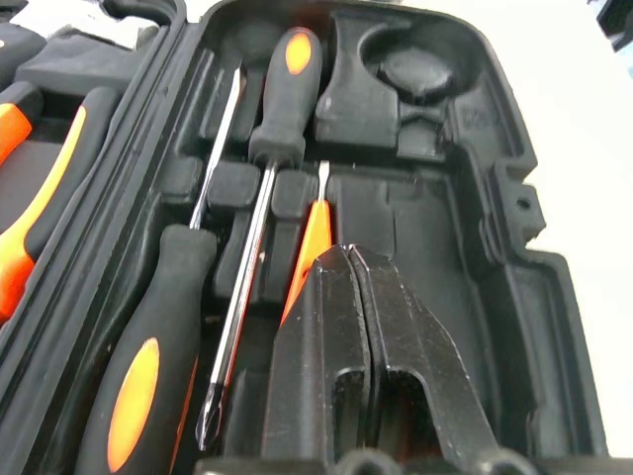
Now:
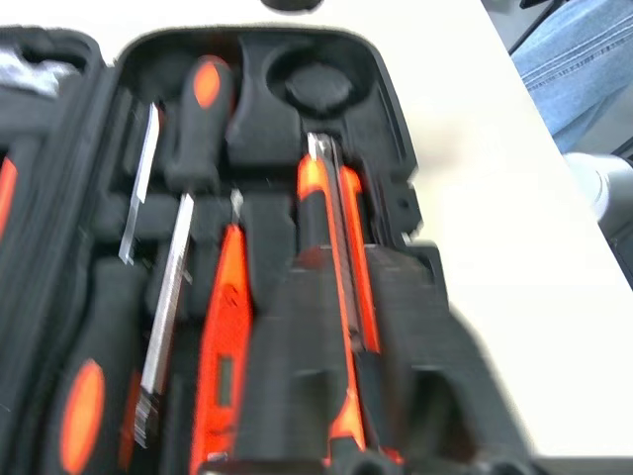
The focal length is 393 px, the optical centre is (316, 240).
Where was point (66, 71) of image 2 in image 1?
[149, 28]
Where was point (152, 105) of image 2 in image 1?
[237, 69]
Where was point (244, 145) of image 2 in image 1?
[335, 122]
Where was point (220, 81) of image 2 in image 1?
[311, 52]
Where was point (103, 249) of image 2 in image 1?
[171, 217]
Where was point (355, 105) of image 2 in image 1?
[459, 94]
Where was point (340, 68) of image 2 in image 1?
[441, 55]
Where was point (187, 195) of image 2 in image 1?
[270, 165]
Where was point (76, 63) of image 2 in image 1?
[159, 21]
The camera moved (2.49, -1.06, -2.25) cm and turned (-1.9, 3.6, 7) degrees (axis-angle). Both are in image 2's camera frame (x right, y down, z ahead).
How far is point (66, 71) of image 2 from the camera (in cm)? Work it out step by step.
Match in image 1: (149, 28)
Lens distortion: small
Without the rotation = (149, 28) rotated by (1.9, -3.6, -7) degrees = (89, 29)
Disparity in y = 29 − 71 = -42 px
Pixels from centre = 29 − 240 = -211 px
Depth = (focal length × move down − pixels from centre × move ahead) ÷ disparity = (393 × (-1.06) − (-211) × (-2.25)) ÷ (-42) = (-416.58 − 474.75) ÷ (-42) = -891.33 ÷ (-42) = 21.2 cm
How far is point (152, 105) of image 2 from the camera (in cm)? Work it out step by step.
Match in image 1: (237, 69)
Lens distortion: small
Without the rotation = (237, 69) rotated by (1.9, -3.6, -7) degrees = (188, 63)
Disparity in y = 63 − 105 = -42 px
Pixels from centre = 63 − 240 = -177 px
Depth = (focal length × move down − pixels from centre × move ahead) ÷ disparity = (393 × (-1.06) − (-177) × (-2.25)) ÷ (-42) = (-416.58 − 398.25) ÷ (-42) = -814.83 ÷ (-42) = 19.4 cm
